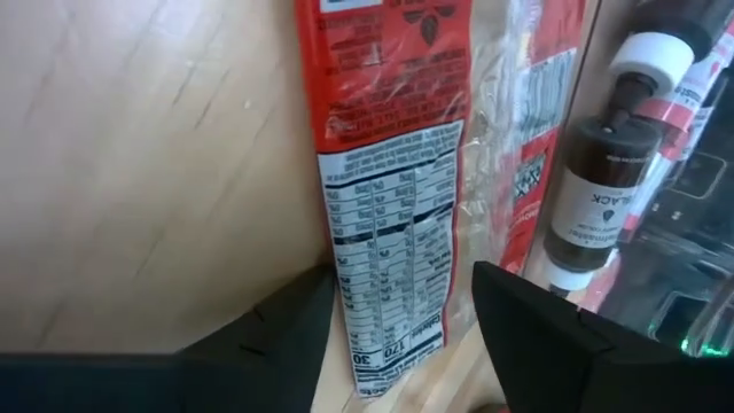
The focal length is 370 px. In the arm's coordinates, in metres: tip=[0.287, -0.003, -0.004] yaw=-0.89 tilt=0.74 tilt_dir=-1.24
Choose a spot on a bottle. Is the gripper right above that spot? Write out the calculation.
Bottle: at (610, 154)
Spot straight below the gripper: (401, 272)
Offset right in the picture ≈ 0.117 m
Offset up in the picture ≈ 0.008 m
Picture right, in the arm's axes = (cos(yaw), sin(yaw)) = (cos(-0.89), sin(-0.89)) = (0.629, -0.777)
Picture up, in the arm's axes = (-sin(yaw), cos(yaw)) = (0.777, 0.629)
Move = offset right · picture right + offset up · picture up = 0.117 · (0.629, -0.777) + 0.008 · (0.777, 0.629) = (0.080, -0.086) m
Target = tip + move = (0.287, -0.003) + (0.080, -0.086) = (0.367, -0.089) m
Distance to move = √(0.080² + (-0.086)²) = 0.117 m
Lined up (within 0.02 m)? 0.117 ≥ 0.02, so no
